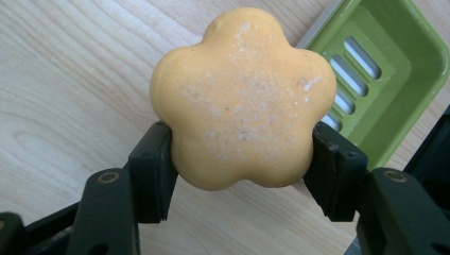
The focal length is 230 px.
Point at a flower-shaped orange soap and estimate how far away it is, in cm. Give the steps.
Position in the image: (241, 96)
Edges: (173, 160), (318, 54)
Size in pixels = √((318 - 173)² + (160 - 54)²) = 180 px
Real size ≈ 6.0 cm
Distance from the camera = focal length × real size / size in pixels = 230 × 6.0 / 180 = 7.7 cm
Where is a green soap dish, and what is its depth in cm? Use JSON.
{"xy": [395, 68], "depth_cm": 18.0}
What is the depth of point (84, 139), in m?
0.14
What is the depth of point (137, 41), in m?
0.15
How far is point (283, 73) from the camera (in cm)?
7.1
